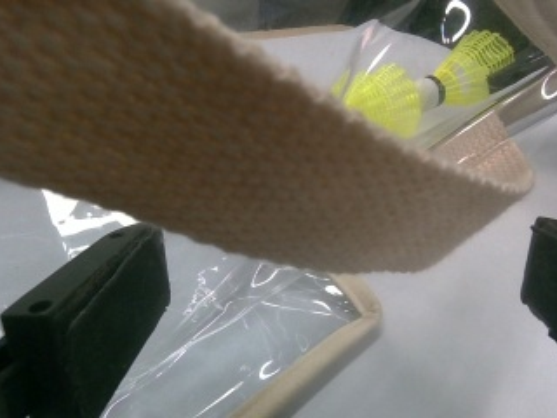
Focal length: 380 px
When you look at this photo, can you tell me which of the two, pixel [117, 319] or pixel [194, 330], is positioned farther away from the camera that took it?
Pixel [194, 330].

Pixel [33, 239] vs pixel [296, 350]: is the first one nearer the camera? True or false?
False.

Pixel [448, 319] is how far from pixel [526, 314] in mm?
Approximately 46 mm.

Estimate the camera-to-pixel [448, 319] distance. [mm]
Approximately 181 mm.

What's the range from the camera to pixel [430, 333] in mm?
Approximately 174 mm.

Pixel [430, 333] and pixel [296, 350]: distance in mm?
Approximately 67 mm.

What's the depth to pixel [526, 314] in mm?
Approximately 188 mm.

